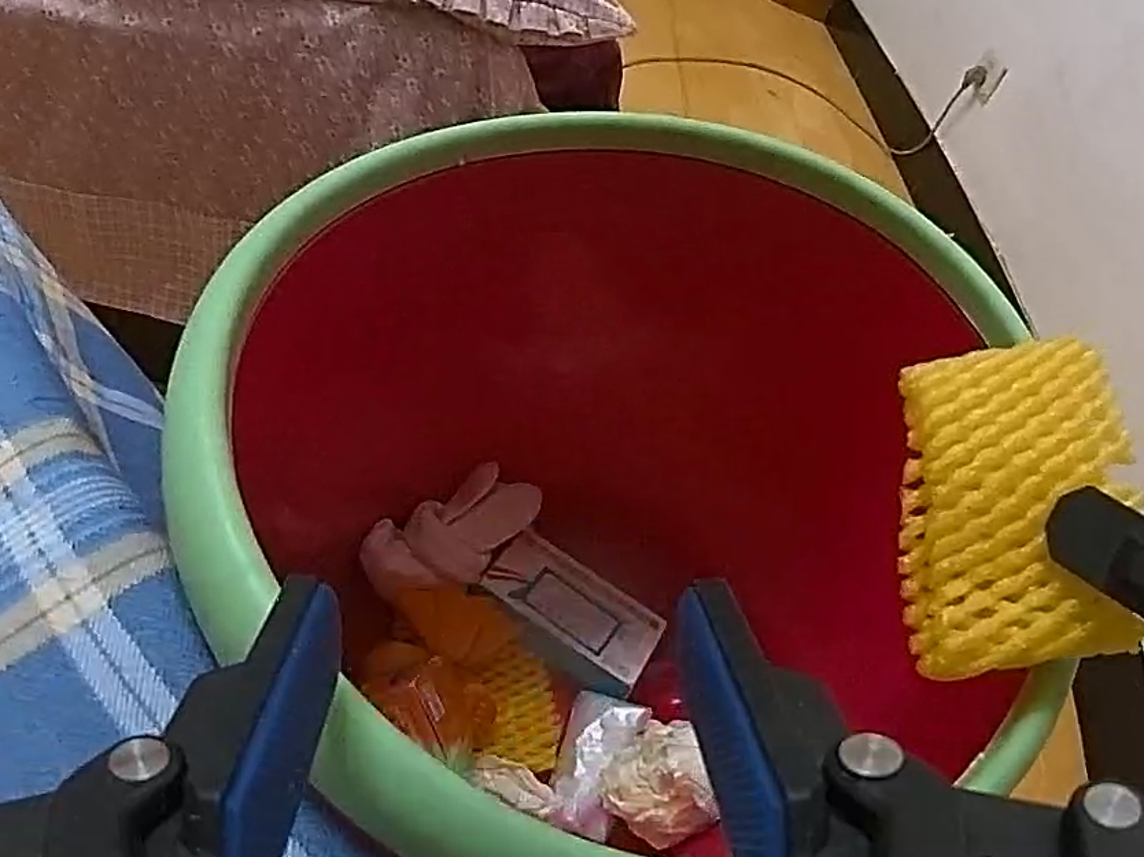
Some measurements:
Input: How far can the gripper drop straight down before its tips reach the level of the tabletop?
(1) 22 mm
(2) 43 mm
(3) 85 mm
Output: (2)
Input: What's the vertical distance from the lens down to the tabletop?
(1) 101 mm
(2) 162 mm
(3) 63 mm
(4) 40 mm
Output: (2)
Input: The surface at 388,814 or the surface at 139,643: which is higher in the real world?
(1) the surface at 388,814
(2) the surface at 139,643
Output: (1)
